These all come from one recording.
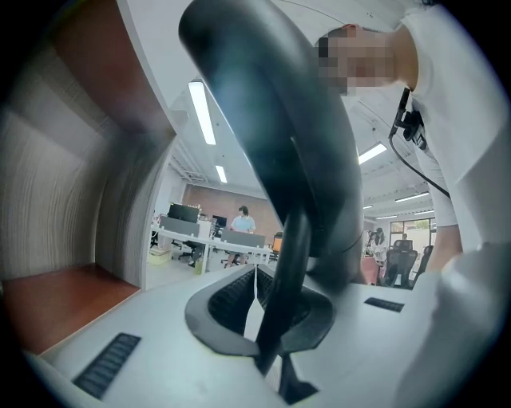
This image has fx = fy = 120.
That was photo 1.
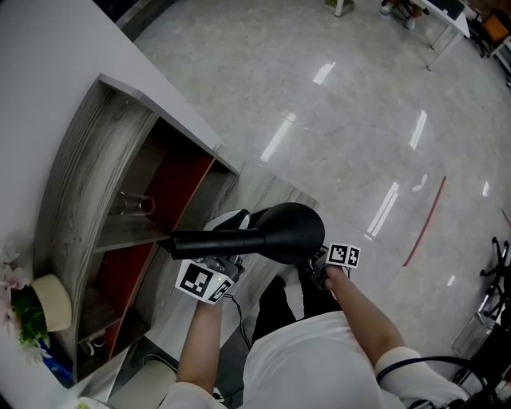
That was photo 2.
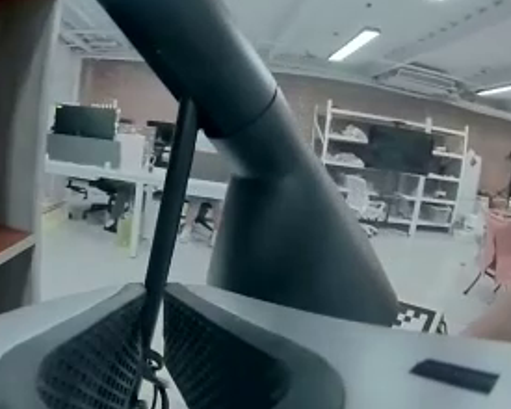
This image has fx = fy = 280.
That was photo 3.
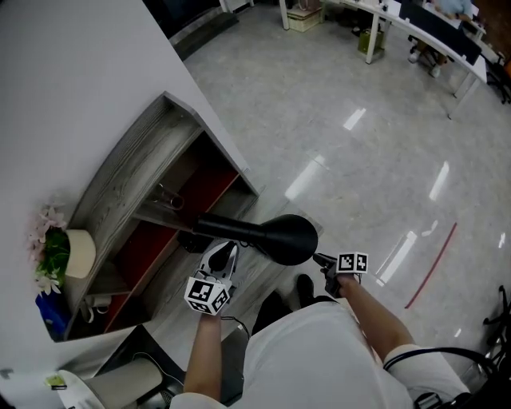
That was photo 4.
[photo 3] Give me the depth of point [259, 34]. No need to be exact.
The depth is 384 centimetres.
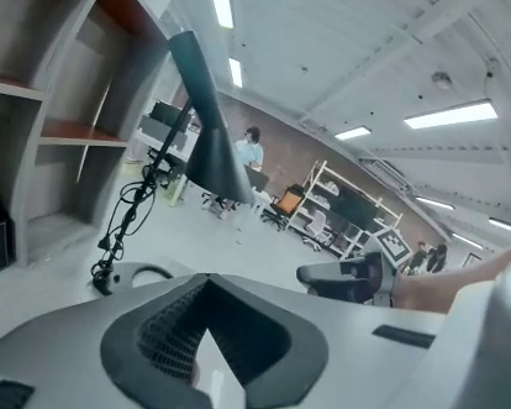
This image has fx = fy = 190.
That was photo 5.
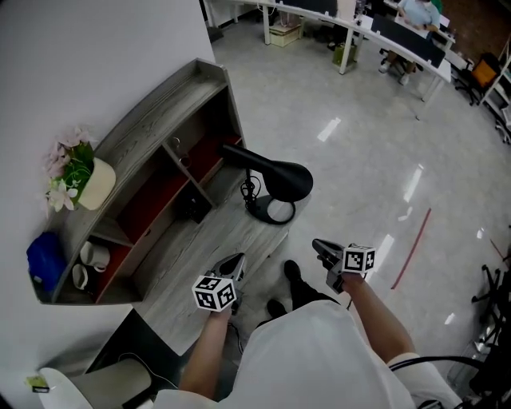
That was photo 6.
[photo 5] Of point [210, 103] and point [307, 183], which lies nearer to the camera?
Point [210, 103] is closer.
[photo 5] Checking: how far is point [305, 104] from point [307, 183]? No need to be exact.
Roughly 186 centimetres in a straight line.
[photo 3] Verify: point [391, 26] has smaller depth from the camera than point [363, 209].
Yep
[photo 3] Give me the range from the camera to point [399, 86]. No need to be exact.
It's 478 centimetres away.
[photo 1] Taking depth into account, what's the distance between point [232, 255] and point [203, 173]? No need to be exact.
Roughly 305 centimetres in a straight line.
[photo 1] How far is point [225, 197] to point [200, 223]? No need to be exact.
My estimate is 236 centimetres.
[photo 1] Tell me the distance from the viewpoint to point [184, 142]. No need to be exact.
It's 261 centimetres away.
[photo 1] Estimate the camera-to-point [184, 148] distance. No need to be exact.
That's 276 centimetres.
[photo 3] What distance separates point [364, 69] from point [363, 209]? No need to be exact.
Roughly 229 centimetres.
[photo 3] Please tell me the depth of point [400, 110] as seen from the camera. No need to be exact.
It's about 484 centimetres away.
